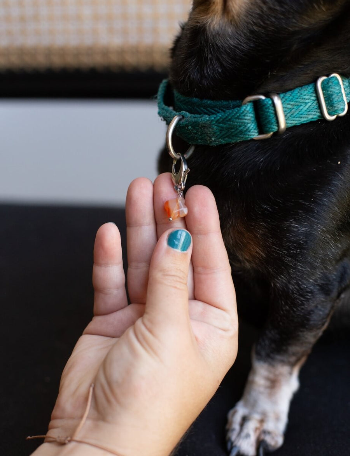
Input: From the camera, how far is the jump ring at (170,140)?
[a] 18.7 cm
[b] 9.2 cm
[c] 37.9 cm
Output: [c]
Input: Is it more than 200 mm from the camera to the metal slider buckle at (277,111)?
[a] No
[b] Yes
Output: [b]
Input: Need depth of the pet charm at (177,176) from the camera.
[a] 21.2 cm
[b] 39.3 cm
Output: [b]
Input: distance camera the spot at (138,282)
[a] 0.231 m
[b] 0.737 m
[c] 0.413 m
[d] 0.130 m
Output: [c]
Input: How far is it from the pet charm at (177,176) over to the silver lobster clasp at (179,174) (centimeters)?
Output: 0.3 cm
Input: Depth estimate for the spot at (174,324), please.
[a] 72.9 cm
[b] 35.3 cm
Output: [b]
